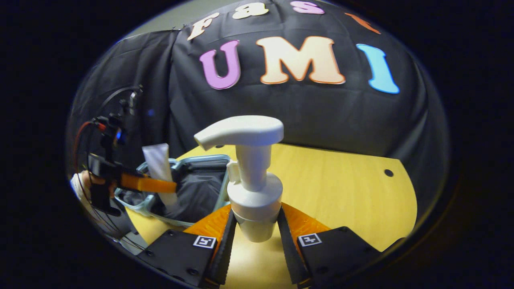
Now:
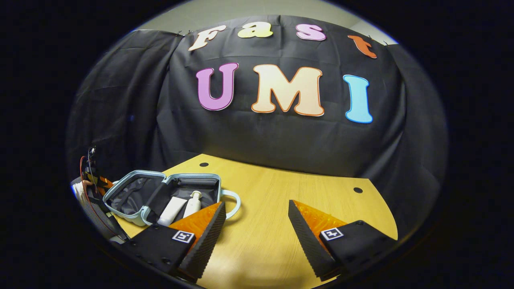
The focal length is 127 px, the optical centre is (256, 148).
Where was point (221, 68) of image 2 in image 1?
[222, 47]
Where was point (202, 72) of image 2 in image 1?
[205, 55]
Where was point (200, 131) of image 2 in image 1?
[213, 113]
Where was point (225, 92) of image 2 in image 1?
[231, 68]
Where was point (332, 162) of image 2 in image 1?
[360, 139]
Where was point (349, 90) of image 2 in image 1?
[367, 58]
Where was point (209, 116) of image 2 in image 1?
[220, 95]
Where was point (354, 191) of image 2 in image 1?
[385, 174]
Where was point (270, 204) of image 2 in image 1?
[287, 187]
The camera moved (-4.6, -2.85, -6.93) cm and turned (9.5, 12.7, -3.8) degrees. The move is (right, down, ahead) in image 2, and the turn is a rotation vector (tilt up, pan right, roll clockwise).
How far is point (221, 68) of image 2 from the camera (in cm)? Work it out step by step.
Same point in image 1: (222, 47)
Lens distortion: too large to triangulate
Depth ≈ 57.5 cm
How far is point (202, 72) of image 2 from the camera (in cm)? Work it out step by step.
Same point in image 1: (205, 55)
Lens distortion: too large to triangulate
Depth ≈ 60.2 cm
